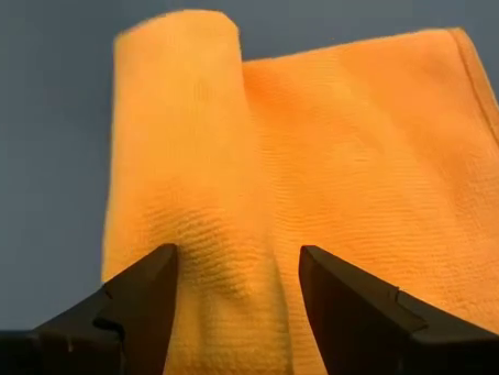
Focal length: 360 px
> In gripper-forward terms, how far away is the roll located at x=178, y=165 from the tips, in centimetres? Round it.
3 centimetres or so.
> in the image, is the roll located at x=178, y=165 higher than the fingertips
Yes.
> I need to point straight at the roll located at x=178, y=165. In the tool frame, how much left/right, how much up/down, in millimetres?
You'd move 19 millimetres to the left and 22 millimetres up.
